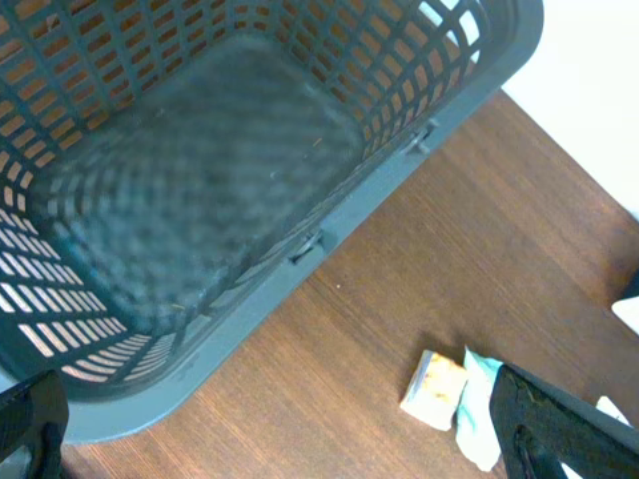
### I need the depth offset of the surface at (x=180, y=87) relative to the surface at (x=529, y=426), please.
1: 43.3 centimeters
2: 25.2 centimeters
1: 43.3 centimeters

### Would you say the surface at (x=205, y=407) lies more than 30 centimeters from where the camera is?
1: No
2: Yes
2: Yes

### From where this photo was taken, how far away is the surface at (x=393, y=442)?
1: 33.2 centimeters
2: 119.1 centimeters
3: 77.8 centimeters
4: 50.8 centimeters
4: 50.8 centimeters

### Is the surface at (x=519, y=52) set back farther from the camera than the surface at (x=116, y=254)?
1: Yes
2: No
2: No

### depth of the surface at (x=341, y=410)
1: 50.2 centimeters
2: 70.8 centimeters
3: 140.8 centimeters
4: 99.9 centimeters
1: 50.2 centimeters

